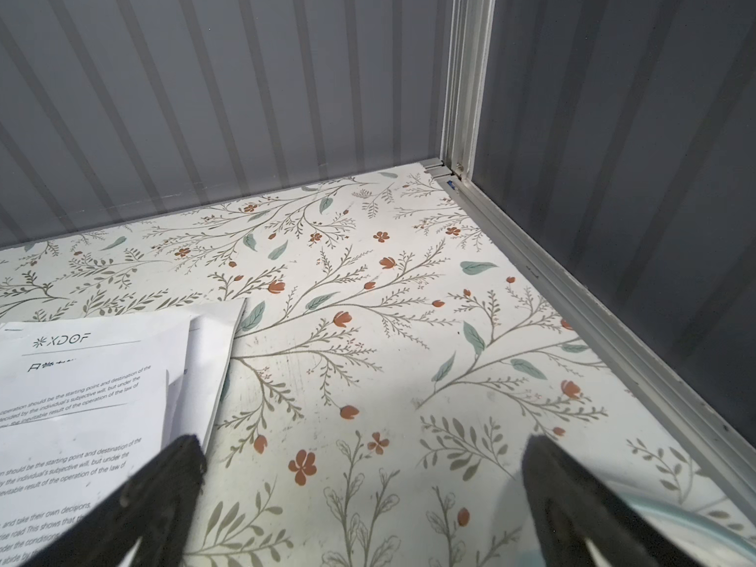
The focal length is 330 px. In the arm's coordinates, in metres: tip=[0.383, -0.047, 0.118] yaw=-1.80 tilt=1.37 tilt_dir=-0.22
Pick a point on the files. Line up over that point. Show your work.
Files: at (61, 385)
Spot straight below the gripper: (374, 560)
Gap right in the picture ≈ -0.229 m
Gap up in the picture ≈ 0.100 m
Picture right, in the arm's axes = (cos(yaw), sin(yaw)) = (cos(-1.80), sin(-1.80)) = (-0.227, -0.974)
Picture up, in the arm's axes = (-sin(yaw), cos(yaw)) = (0.974, -0.227)
Move = gap right * picture right + gap up * picture up = -0.229 * (-0.227, -0.974) + 0.100 * (0.974, -0.227) = (0.149, 0.200) m
New position = tip + move = (0.383, -0.047) + (0.149, 0.200) = (0.532, 0.153) m
Distance to move = sqrt(0.149^2 + 0.200^2) = 0.249 m
Lined up already (within 0.02 m)? 0.249 >= 0.02, so no
